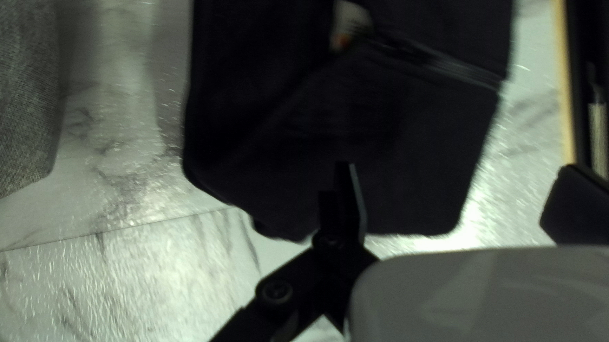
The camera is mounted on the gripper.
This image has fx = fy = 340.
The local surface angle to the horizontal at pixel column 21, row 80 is 86°.
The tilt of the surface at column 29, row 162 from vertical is 20°.
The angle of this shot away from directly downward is 9°.
